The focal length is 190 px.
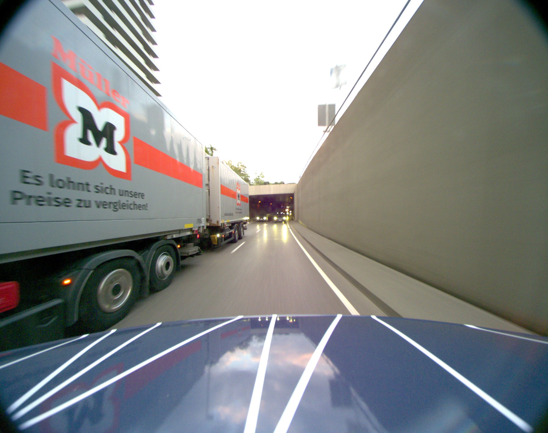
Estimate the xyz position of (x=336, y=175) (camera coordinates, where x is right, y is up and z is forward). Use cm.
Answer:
(268, 189, 842)

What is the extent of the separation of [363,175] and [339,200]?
2.27 m

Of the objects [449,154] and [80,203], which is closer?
[80,203]

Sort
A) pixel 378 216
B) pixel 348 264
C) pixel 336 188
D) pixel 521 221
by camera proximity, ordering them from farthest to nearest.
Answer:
pixel 336 188, pixel 348 264, pixel 378 216, pixel 521 221

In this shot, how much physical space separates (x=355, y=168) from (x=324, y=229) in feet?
15.7

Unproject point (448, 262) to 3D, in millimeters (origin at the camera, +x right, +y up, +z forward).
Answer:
(2564, -646, 2849)

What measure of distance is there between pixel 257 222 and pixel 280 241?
2229 cm

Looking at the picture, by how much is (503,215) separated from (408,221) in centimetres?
157

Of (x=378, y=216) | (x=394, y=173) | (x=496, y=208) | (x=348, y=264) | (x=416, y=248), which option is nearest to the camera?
(x=496, y=208)

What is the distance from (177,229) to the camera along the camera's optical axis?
4.49 m

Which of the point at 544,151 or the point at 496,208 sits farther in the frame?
the point at 496,208

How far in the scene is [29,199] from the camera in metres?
1.82

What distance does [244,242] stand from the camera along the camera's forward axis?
1199cm

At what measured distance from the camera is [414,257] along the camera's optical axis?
355 cm

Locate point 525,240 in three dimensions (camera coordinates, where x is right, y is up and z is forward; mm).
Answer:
(2567, -227, 1970)

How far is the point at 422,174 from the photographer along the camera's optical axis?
134 inches

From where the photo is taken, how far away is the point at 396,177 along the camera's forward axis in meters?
4.12

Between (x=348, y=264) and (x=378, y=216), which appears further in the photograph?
(x=348, y=264)

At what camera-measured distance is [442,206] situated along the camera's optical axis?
9.70ft

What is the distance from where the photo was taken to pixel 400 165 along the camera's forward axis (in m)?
4.08

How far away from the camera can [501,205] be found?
218 cm

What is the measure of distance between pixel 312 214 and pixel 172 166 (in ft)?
37.6

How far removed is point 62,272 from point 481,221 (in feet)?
17.4
